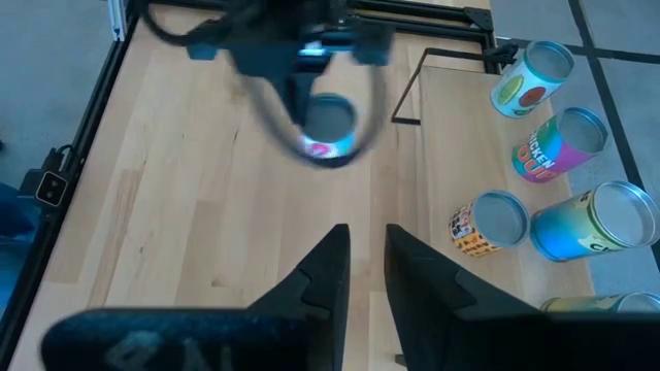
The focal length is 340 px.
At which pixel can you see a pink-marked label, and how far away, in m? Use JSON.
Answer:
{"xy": [322, 148], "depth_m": 0.355}

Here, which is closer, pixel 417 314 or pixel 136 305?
pixel 417 314

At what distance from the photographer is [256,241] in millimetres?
521

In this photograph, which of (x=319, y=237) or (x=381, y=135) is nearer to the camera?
(x=319, y=237)

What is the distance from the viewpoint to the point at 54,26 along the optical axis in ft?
5.416

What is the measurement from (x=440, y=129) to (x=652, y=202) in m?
0.231

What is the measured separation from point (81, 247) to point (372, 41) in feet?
1.673

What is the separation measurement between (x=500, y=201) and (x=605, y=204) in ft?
0.305

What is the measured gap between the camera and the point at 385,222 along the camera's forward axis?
55.3 centimetres

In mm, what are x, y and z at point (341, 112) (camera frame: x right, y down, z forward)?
(15, -79, 370)

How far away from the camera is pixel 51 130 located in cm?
143.6

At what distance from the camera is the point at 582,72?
1.935 metres

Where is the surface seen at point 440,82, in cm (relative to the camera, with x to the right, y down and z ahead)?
(16.4, -14.7, 48.2)

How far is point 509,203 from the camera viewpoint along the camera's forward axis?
0.364 meters

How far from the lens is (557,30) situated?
6.720 feet

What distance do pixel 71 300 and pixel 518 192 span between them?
0.631m

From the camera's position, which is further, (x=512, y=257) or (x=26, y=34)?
(x=26, y=34)

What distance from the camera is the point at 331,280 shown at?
2.60 inches
